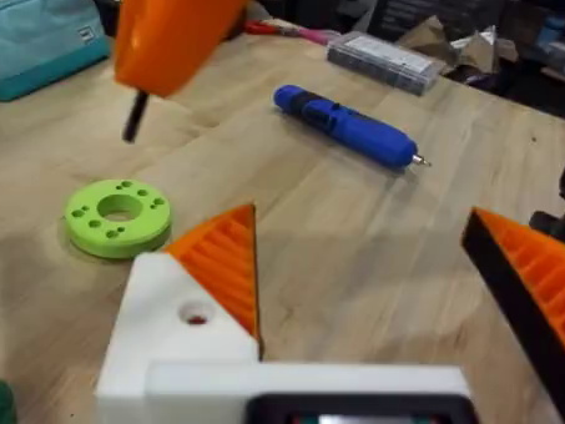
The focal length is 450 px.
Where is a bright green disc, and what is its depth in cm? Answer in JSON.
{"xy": [119, 210], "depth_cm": 41.2}
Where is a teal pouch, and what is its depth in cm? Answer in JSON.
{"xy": [28, 38], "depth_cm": 54.4}
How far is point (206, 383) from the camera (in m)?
0.122
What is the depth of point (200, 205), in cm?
44.5
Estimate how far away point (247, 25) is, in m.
0.886
